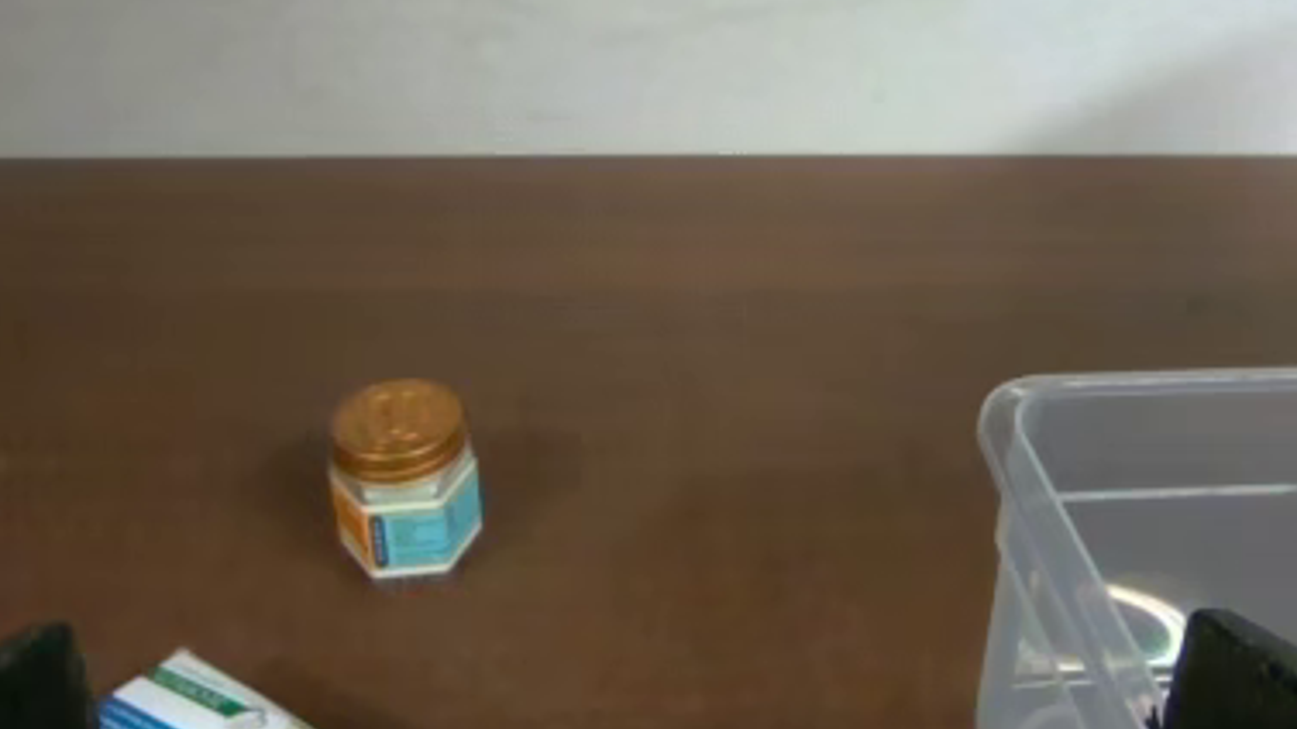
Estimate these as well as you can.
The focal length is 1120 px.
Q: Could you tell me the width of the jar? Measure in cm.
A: 4.2 cm.
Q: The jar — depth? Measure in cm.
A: 32.4 cm.
